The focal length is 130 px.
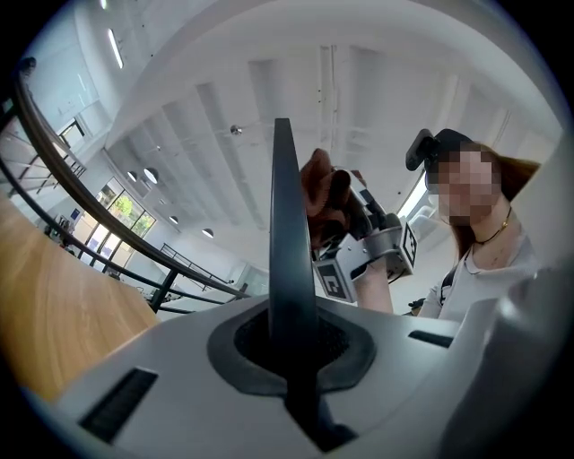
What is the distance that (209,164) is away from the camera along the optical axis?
3659 millimetres

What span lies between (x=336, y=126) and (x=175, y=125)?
4.32 metres

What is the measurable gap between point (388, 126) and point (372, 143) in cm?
37.9

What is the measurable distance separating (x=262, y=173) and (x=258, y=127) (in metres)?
1.21

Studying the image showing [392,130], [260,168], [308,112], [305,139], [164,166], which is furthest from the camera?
[164,166]

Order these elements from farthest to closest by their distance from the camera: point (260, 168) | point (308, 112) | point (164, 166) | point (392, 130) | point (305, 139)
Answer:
point (164, 166) > point (260, 168) > point (305, 139) > point (308, 112) > point (392, 130)

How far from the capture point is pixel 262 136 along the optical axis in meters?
2.54

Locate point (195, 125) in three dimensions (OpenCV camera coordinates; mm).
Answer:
(-2381, -2708, 2666)

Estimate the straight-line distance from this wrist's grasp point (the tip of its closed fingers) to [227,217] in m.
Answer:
6.12

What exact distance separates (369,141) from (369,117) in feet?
1.24

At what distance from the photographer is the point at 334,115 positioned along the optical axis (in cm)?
164.7

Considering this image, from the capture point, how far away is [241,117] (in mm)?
2360

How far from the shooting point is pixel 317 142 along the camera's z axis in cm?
221.3

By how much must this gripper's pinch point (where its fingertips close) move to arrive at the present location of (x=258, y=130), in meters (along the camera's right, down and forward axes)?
(-0.571, -2.082, 2.336)

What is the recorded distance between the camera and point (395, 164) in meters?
1.85

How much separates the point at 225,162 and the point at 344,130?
10.119 ft

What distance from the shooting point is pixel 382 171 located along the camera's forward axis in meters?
2.06

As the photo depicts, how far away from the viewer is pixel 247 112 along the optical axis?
2231 millimetres

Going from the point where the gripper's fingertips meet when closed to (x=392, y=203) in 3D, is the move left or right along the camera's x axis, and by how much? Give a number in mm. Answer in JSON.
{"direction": "right", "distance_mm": 2230}

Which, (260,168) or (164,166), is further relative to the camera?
(164,166)

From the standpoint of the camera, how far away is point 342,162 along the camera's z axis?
7.508ft

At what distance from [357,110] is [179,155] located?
16.600 feet

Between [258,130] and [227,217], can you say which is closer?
[258,130]

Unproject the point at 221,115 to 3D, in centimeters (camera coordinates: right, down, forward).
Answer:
(-148.1, -258.5, 240.8)

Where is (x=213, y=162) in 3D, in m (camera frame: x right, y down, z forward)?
(-2.178, -1.958, 3.565)
